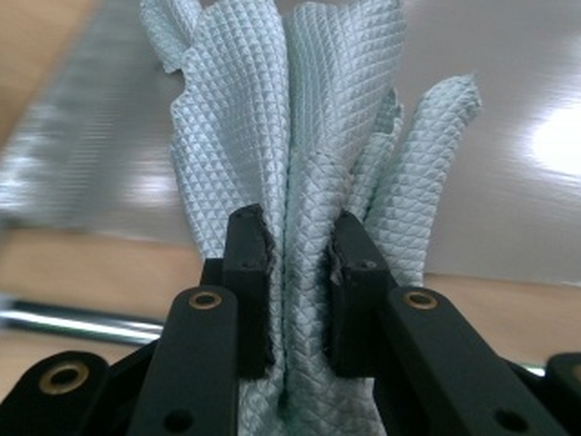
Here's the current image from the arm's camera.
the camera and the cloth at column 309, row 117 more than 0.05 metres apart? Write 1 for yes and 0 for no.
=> 1
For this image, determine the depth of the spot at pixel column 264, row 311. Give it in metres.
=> The distance between the lens and the spot at pixel column 264, row 311 is 0.074 metres.
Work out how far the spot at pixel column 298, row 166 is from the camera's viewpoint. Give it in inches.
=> In camera coordinates, the spot at pixel column 298, row 166 has a depth of 3.4 inches.
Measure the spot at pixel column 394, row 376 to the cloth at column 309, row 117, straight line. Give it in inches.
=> Going straight from the spot at pixel column 394, row 376 to the cloth at column 309, row 117 covers 2.1 inches.
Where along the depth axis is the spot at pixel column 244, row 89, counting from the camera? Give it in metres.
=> Along the camera's viewing axis, the spot at pixel column 244, row 89 is 0.091 metres out.
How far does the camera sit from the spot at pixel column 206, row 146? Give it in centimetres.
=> The spot at pixel column 206, row 146 is at a depth of 9.9 centimetres.
